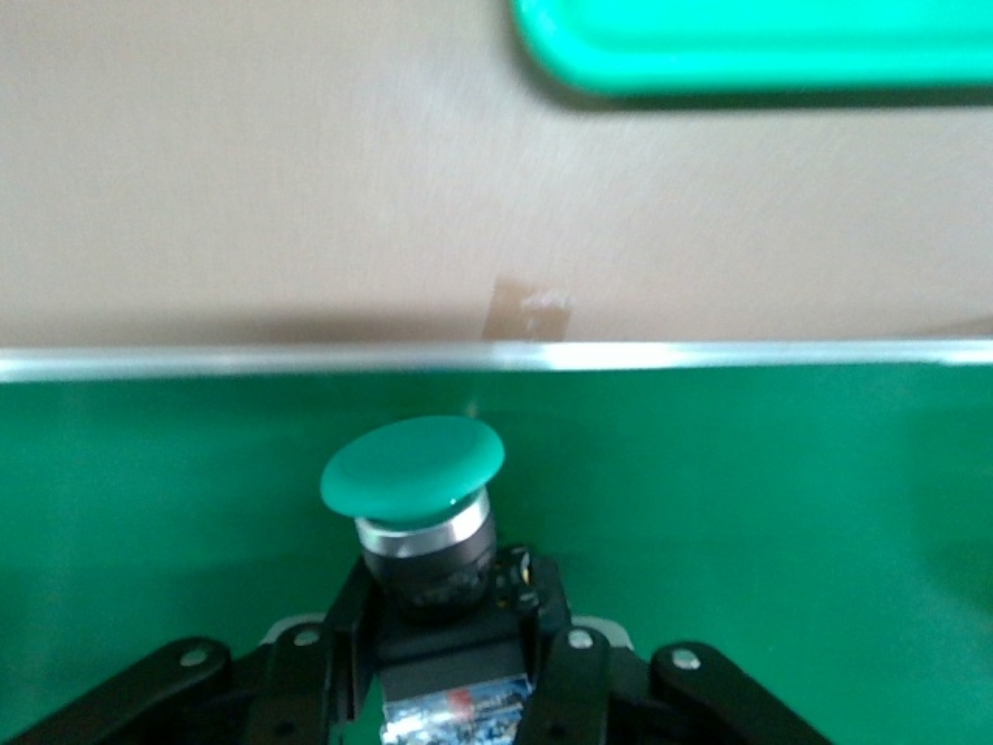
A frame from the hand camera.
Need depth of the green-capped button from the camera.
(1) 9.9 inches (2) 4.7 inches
2
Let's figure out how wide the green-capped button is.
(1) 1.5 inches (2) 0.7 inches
1
